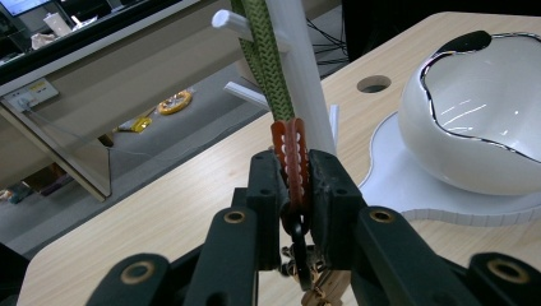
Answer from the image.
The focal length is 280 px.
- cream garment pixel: No cream garment in this image.
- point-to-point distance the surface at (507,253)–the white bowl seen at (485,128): 114 mm.
